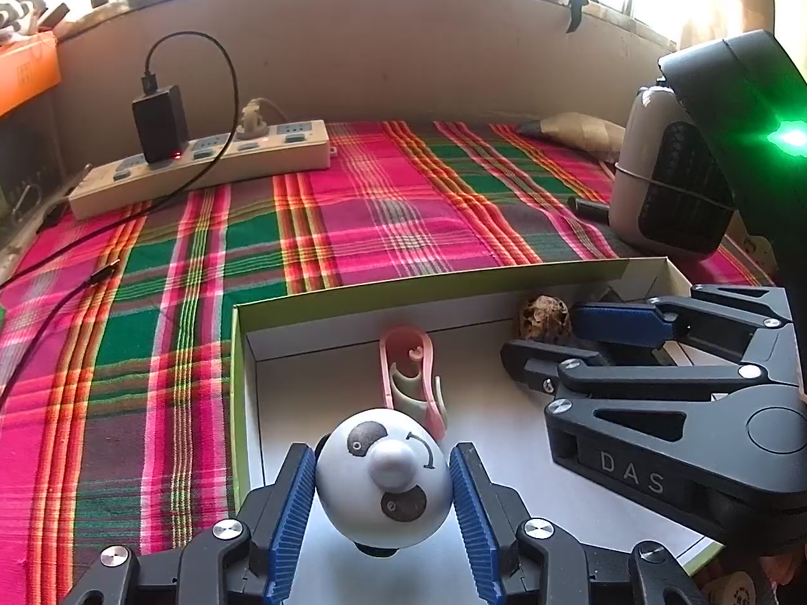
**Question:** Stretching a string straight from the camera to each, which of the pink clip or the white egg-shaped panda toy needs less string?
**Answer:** The white egg-shaped panda toy.

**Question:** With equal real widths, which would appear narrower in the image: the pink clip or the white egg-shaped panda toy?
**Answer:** The pink clip.

